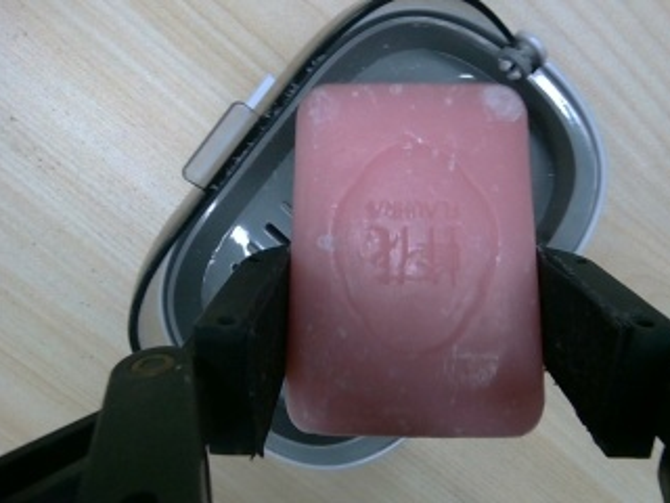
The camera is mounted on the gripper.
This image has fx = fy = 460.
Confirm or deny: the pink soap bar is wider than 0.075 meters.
no

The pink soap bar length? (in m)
0.07

